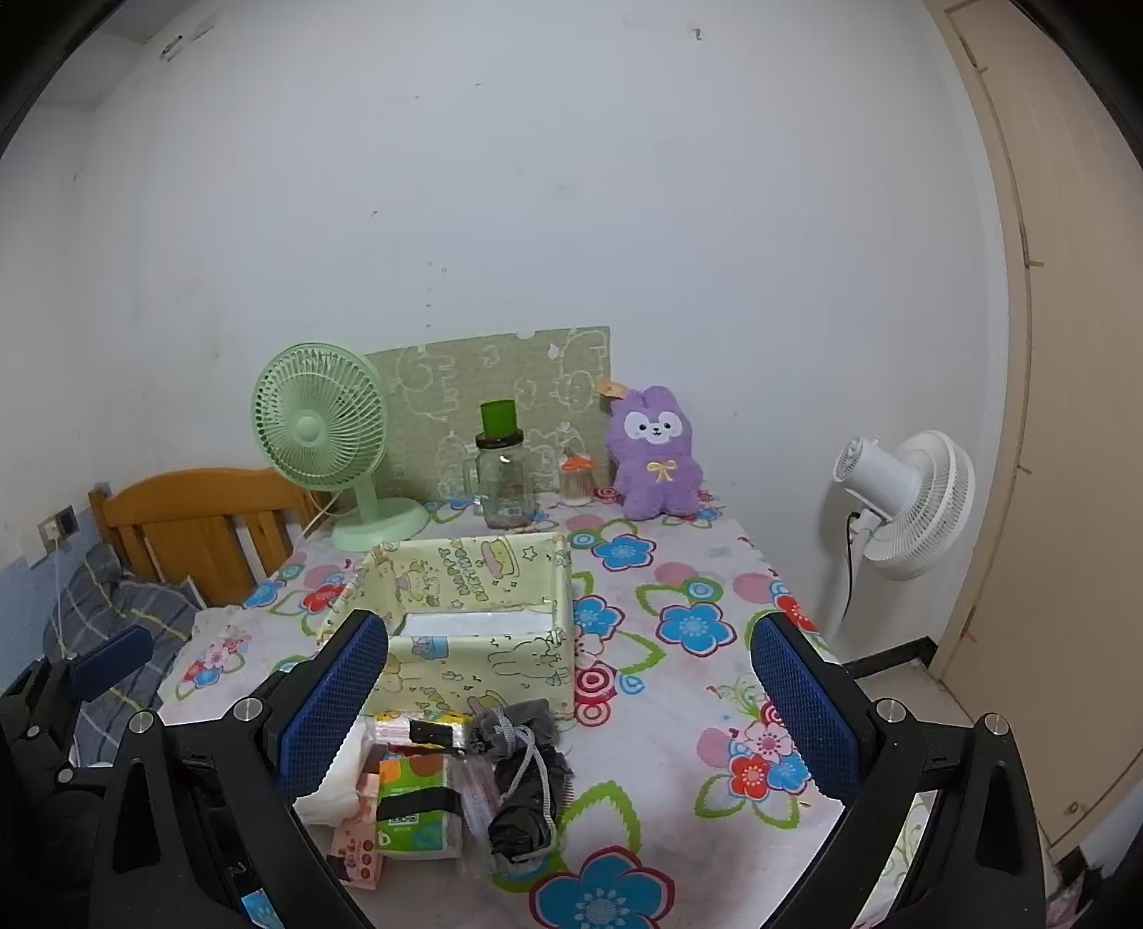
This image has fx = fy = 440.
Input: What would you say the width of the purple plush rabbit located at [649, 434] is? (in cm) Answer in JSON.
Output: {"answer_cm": 12.0}
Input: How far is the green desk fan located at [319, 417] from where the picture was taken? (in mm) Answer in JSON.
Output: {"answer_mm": 505}
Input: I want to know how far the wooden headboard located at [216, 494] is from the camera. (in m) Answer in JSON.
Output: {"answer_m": 0.744}
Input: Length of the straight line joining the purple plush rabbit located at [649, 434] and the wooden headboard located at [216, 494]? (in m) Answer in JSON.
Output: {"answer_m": 0.910}
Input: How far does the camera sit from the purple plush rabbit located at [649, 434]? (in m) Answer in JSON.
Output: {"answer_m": 0.662}
